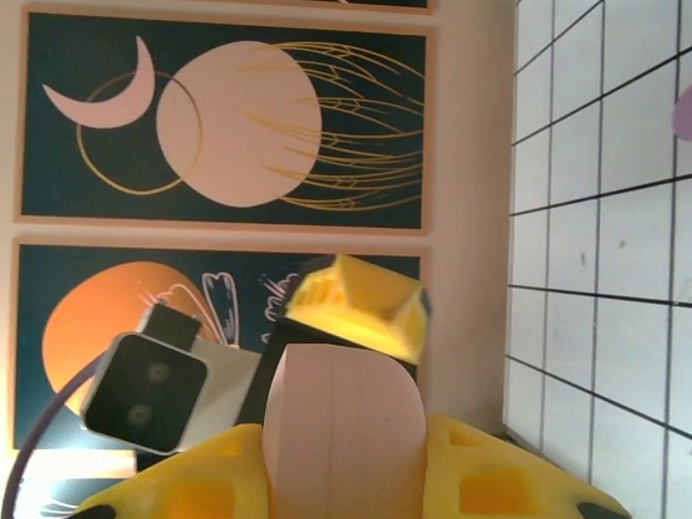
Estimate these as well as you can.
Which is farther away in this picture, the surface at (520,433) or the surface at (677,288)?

surface at (520,433)

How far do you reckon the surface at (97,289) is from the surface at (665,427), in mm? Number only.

724

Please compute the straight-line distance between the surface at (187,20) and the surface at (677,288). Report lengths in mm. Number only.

734

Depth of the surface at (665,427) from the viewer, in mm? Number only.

403

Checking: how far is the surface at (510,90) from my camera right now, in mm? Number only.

728

